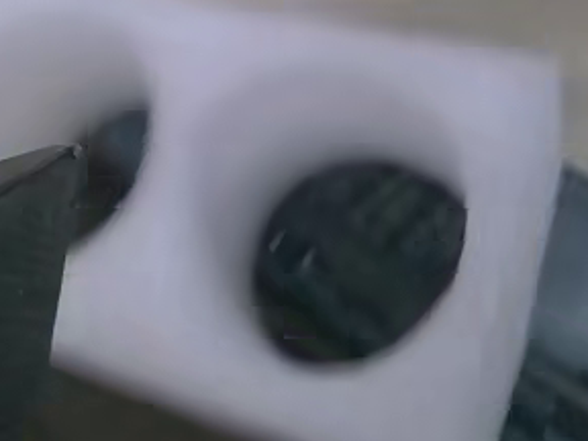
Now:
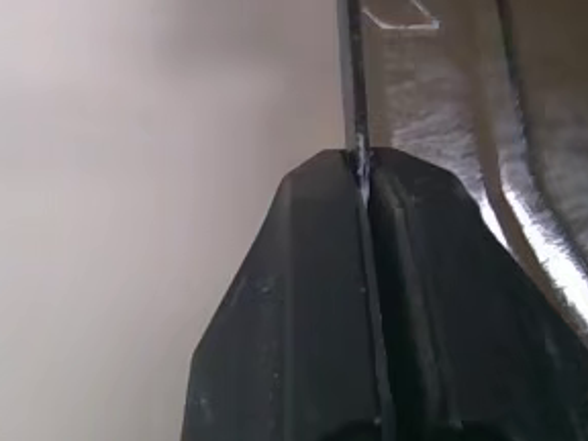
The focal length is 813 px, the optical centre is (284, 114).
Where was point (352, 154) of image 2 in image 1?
on the gripper
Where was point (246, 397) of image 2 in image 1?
on the gripper
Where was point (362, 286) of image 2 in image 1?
on the gripper
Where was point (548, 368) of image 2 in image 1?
on the gripper
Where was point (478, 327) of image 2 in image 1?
on the gripper
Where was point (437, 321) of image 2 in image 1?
on the gripper
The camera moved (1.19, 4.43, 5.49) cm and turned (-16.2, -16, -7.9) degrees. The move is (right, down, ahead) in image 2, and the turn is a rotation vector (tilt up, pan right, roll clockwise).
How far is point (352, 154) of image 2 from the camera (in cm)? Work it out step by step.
In image 1: it moves with the camera, so can't triangulate
Estimated depth ≈ 9.2 cm
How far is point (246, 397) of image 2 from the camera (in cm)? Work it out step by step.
In image 1: it moves with the camera, so can't triangulate
Estimated depth ≈ 6.1 cm
